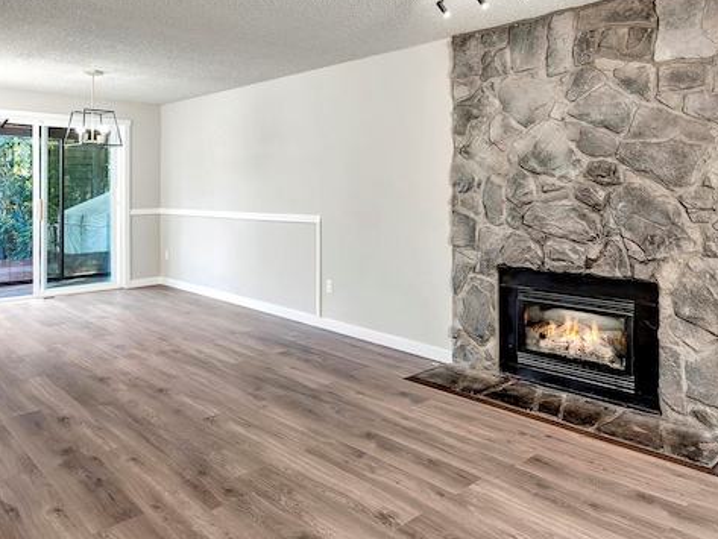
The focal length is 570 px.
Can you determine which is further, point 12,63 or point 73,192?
point 73,192

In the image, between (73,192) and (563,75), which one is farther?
(73,192)

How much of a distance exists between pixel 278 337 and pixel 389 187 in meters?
1.63

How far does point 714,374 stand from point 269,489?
94.0 inches

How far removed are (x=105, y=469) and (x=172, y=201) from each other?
17.9ft

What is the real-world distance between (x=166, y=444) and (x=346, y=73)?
136 inches

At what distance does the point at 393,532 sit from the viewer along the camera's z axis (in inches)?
83.5

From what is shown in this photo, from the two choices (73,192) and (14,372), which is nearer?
(14,372)

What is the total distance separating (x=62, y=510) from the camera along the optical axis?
7.15 feet

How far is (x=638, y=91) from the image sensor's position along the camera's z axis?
3.30 meters

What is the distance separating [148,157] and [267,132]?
2504 millimetres

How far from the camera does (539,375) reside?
12.6 feet

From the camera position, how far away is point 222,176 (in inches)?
260

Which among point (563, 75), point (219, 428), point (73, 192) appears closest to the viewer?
point (219, 428)

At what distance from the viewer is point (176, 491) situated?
2.36 metres

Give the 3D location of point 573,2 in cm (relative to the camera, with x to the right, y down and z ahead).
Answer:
(126, -157, 345)

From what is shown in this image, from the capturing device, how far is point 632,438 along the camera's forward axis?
9.83 feet

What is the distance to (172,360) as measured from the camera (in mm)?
4279

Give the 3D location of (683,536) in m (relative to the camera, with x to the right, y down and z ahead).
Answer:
(1.20, 0.99, 2.14)

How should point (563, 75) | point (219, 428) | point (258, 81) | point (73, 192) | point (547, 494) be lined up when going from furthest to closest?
1. point (73, 192)
2. point (258, 81)
3. point (563, 75)
4. point (219, 428)
5. point (547, 494)

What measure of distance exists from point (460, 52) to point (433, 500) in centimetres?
309

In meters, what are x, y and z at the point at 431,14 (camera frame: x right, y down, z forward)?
(0.46, -1.61, 3.66)

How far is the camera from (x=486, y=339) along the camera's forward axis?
4083 millimetres
